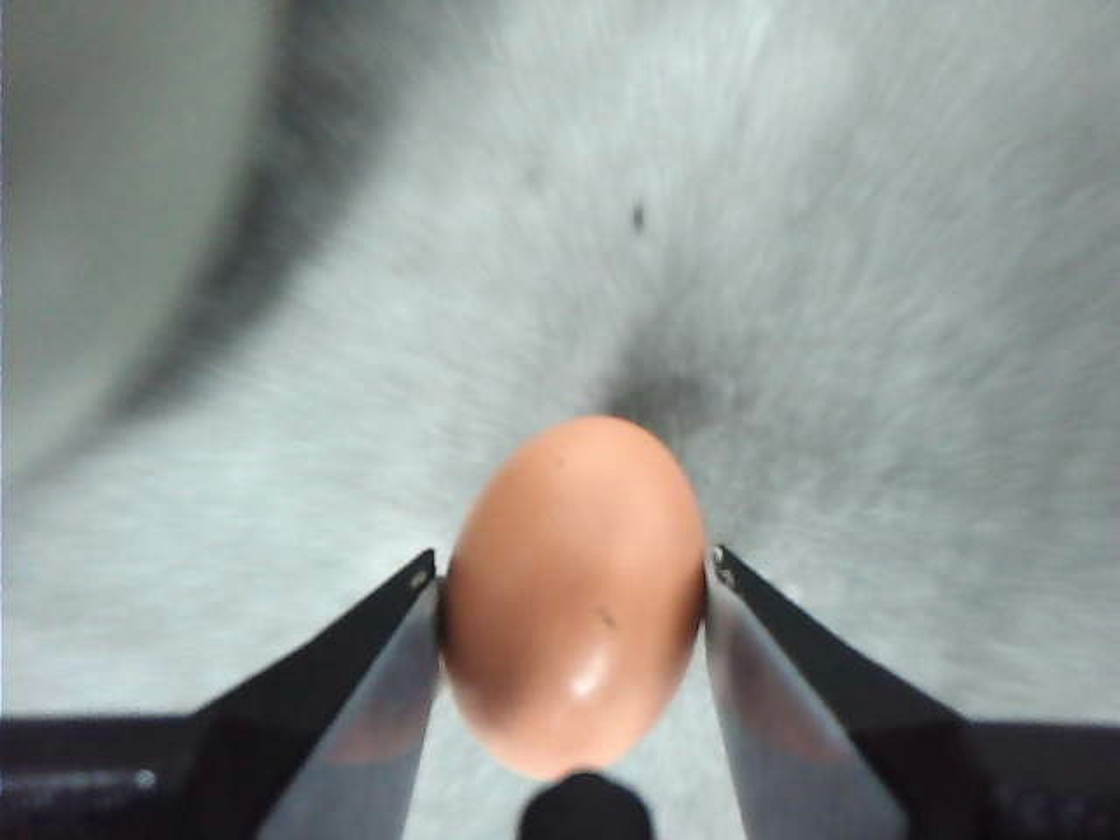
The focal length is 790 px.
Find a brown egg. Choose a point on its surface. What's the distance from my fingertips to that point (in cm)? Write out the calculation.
Where the fingertips would meet: pixel (573, 569), depth ≈ 13.4 cm
Brown egg: pixel (573, 594), depth ≈ 10.9 cm
Forward = object depth - fingertip depth = 10.9 - 13.4 = -2.5 cm
Right of the fingertips ≈ 0.0 cm
Down from the fingertips ≈ -0.2 cm
Straight-line distance = sqrt(forward^2 + right^2 + down^2) = sqrt((-2.5)^2 + 0.0^2 + (-0.2)^2) = 2.5 cm
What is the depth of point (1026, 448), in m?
0.158
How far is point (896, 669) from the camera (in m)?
0.162
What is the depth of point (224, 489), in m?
0.179
